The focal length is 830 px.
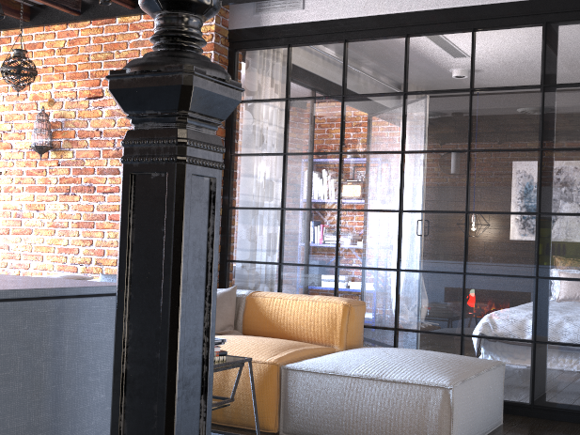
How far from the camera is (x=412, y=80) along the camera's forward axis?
208 inches

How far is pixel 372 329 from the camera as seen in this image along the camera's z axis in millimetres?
5340

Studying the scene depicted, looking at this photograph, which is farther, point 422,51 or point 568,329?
point 422,51

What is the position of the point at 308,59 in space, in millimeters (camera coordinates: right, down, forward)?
(127, -1067, 5649)

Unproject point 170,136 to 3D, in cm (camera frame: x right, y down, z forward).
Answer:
(-22, -15, 156)

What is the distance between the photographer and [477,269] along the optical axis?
5045 mm

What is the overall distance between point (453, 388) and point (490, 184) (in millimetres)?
1678

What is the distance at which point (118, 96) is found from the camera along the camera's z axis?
160cm

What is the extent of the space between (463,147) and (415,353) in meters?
1.44

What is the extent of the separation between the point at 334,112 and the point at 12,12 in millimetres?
2687

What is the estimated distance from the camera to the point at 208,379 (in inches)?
64.3

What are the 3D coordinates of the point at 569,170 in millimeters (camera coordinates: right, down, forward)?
(1612, -271, 4824)

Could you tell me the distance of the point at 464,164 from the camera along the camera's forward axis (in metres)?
5.11

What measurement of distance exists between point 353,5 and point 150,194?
4.18 m

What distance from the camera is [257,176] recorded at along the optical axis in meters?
5.79

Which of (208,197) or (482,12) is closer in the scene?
(208,197)

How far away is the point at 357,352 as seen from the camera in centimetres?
437

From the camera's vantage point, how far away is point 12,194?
21.6 ft

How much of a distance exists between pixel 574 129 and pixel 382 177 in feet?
3.96

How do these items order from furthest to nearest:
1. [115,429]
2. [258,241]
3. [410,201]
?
1. [258,241]
2. [410,201]
3. [115,429]

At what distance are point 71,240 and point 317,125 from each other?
6.91 ft

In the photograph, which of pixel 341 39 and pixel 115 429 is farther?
pixel 341 39

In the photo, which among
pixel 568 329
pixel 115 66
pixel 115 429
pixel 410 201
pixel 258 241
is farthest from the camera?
pixel 115 66
